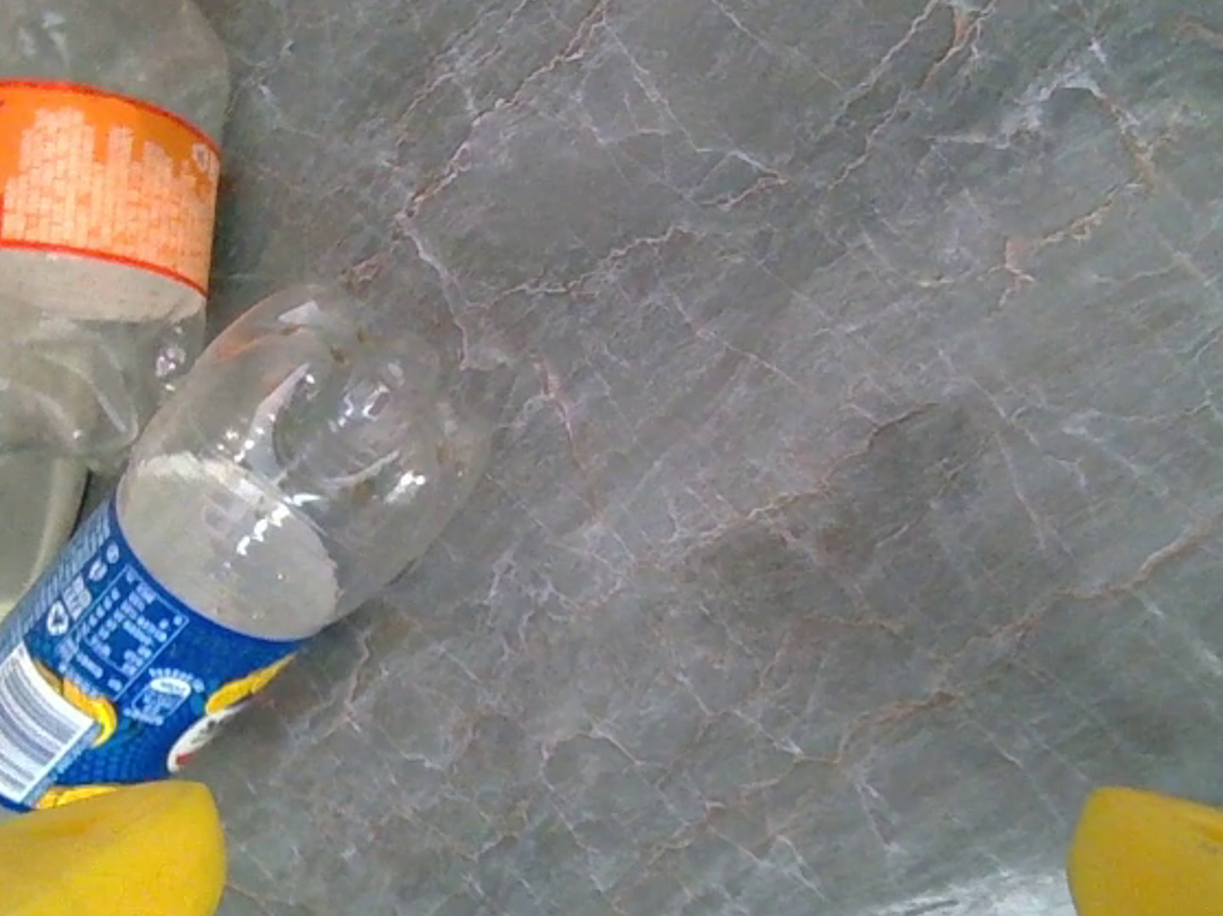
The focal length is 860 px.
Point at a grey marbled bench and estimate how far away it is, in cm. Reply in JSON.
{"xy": [855, 424], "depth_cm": 19.3}
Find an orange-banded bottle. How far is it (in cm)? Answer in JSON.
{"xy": [66, 204], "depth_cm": 19.4}
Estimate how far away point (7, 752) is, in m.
0.194
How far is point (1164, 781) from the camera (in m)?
0.179
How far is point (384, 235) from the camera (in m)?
0.225
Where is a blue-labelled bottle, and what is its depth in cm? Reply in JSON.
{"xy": [222, 579], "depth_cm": 18.1}
